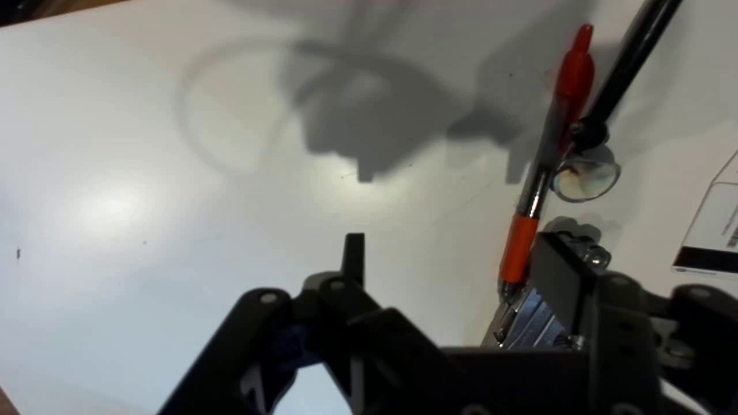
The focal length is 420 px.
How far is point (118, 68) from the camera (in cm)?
19.6
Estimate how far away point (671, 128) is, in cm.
20.5
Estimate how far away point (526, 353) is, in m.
0.096
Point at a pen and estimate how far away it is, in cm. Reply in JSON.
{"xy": [578, 65], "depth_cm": 18.7}
